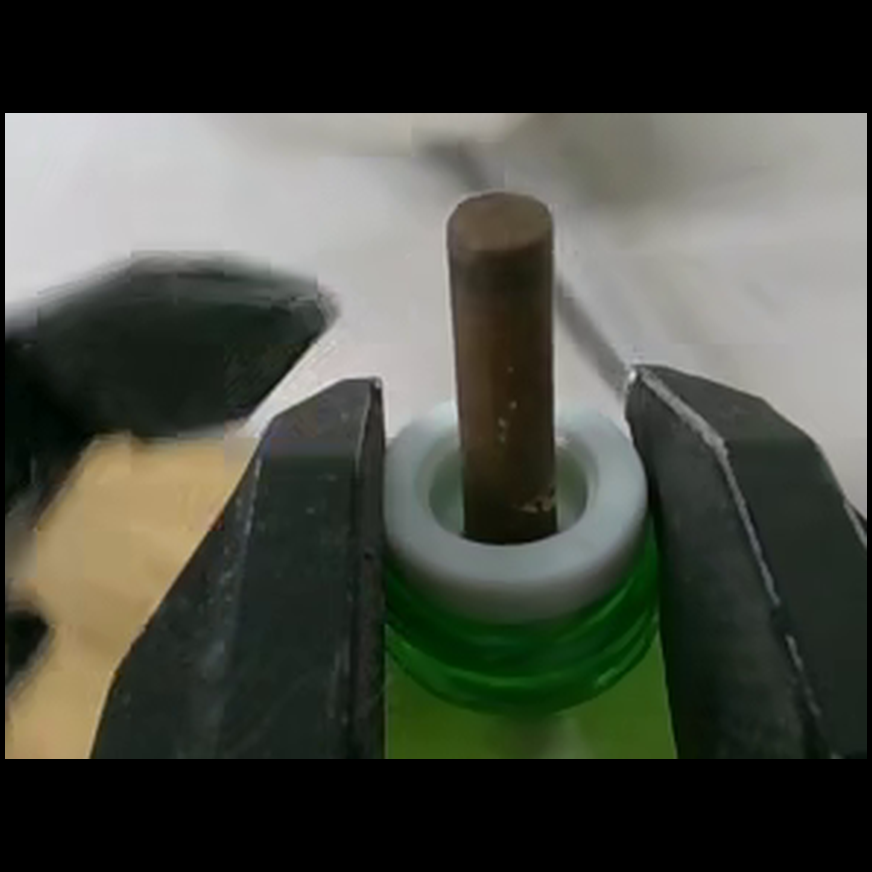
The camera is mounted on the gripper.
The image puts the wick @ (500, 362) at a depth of 81 mm.
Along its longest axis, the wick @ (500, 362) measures 26 mm.
